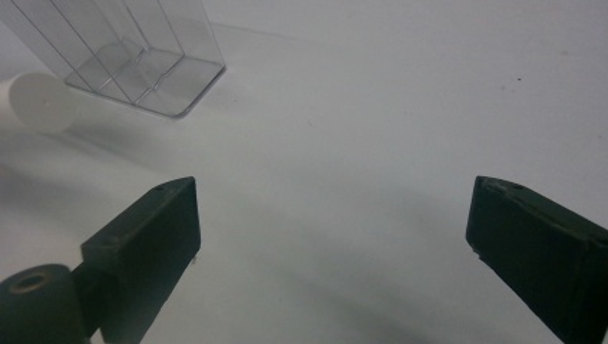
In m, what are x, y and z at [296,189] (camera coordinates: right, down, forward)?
(-0.004, 0.010, 0.164)

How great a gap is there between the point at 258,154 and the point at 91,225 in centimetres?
9.8

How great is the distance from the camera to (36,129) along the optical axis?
141 mm

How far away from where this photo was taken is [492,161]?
0.159m

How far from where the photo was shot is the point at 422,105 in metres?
0.186

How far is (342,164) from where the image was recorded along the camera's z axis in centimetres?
17.0

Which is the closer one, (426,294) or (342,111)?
(426,294)

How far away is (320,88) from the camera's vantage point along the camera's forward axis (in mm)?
206

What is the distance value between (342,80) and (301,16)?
0.293 feet

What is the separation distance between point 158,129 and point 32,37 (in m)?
0.100

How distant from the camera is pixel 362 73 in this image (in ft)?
0.683

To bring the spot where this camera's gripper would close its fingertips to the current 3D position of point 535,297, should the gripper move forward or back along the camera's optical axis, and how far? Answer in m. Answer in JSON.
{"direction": "back", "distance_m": 0.040}

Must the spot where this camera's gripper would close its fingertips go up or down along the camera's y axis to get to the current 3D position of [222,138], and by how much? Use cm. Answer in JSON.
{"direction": "up", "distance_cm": 2.7}

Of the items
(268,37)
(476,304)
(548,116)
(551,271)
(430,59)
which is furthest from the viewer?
(268,37)

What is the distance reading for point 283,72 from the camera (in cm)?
21.9

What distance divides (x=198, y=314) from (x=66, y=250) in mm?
84

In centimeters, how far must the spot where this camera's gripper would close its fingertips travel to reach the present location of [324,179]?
5.3

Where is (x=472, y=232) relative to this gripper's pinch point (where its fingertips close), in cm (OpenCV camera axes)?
(4.2, 1.2, -2.0)

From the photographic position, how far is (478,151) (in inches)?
6.43

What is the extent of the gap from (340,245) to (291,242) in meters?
0.023

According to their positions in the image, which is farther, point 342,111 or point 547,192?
point 342,111

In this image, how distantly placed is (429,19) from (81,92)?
10.71 inches

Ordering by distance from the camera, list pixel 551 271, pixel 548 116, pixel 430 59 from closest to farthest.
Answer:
pixel 551 271, pixel 548 116, pixel 430 59

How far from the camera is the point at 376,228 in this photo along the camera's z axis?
147 mm

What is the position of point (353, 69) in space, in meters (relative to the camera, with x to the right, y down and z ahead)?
(0.034, -0.069, 0.212)

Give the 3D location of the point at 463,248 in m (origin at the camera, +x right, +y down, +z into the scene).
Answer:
(0.071, 0.034, 0.136)
